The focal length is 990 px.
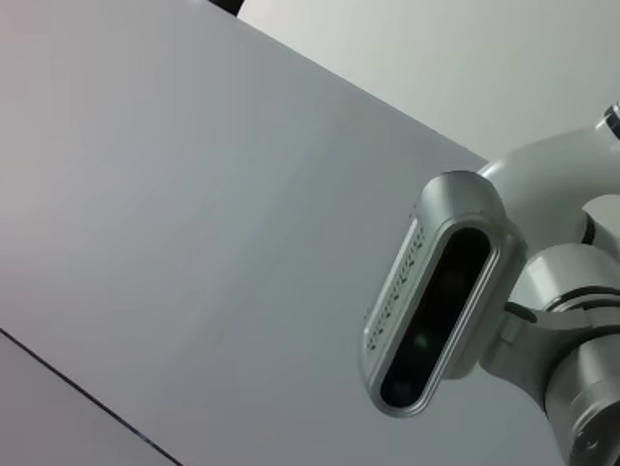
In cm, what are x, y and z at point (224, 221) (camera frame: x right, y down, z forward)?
(-8.0, -1.1, 92.7)

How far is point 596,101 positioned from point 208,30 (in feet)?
2.856

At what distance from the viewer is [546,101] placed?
164.3 cm

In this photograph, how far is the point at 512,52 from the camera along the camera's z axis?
167.2cm

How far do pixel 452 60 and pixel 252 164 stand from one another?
0.876 metres

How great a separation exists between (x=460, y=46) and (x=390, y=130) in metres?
0.874

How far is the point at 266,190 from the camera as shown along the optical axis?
917 millimetres

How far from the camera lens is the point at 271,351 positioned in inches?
35.45

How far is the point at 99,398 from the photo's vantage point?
3.116 ft

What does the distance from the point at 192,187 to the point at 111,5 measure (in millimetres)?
206

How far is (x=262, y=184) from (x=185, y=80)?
0.131 metres

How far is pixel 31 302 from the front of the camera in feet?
3.235

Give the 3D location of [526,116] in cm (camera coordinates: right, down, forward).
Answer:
(36.6, -19.8, 165.5)

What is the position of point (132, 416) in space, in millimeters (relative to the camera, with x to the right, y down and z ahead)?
(-166, 172, 937)

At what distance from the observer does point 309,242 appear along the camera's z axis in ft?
2.949

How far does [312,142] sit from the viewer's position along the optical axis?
907mm

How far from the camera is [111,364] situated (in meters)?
0.950

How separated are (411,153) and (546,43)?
0.869 m
